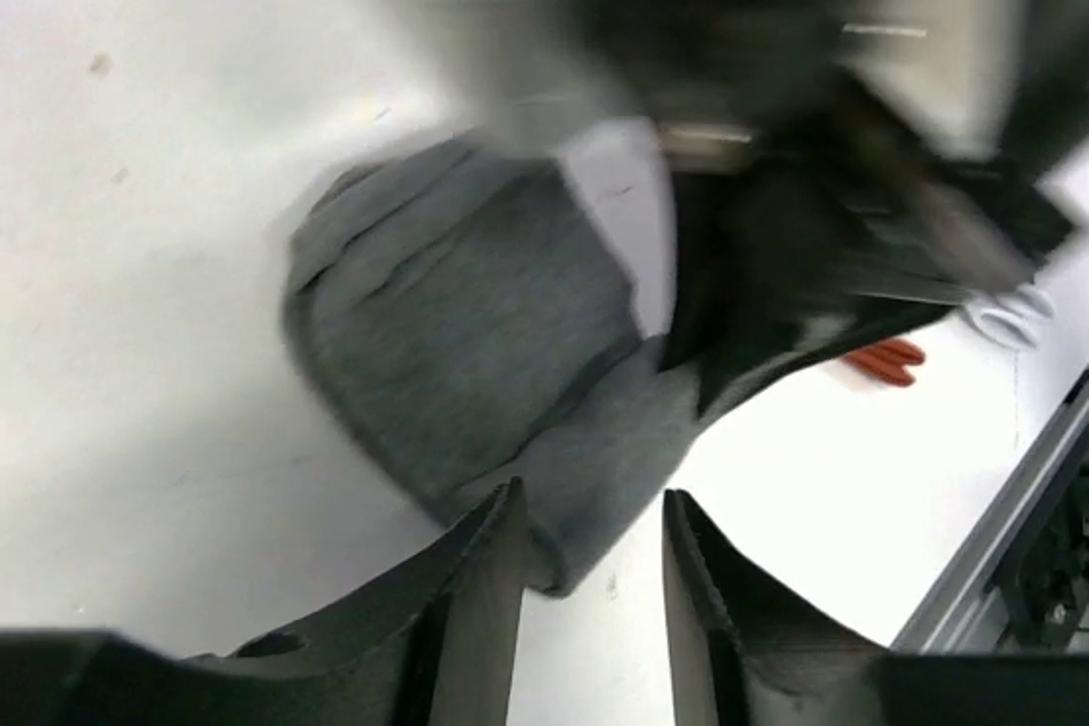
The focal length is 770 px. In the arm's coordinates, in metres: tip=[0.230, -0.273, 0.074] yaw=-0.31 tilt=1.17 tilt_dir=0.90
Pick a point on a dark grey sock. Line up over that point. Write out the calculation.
Dark grey sock: pixel (461, 329)
Spot straight below the gripper: (438, 508)
Error right in the picture ≈ 0.003 m
Error up in the picture ≈ 0.048 m
Picture right, in the arm's axes = (cos(yaw), sin(yaw)) = (cos(-0.31), sin(-0.31)) = (0.952, -0.305)
Picture up, in the arm's axes = (-sin(yaw), cos(yaw)) = (0.305, 0.952)
Move = error right * picture right + error up * picture up = 0.003 * (0.952, -0.305) + 0.048 * (0.305, 0.952) = (0.017, 0.045) m
New position = tip + move = (0.230, -0.273) + (0.017, 0.045) = (0.247, -0.228) m
Distance to move = sqrt(0.017^2 + 0.045^2) = 0.048 m
Lined up to begin with (within 0.02 m)? 0.048 >= 0.02, so no
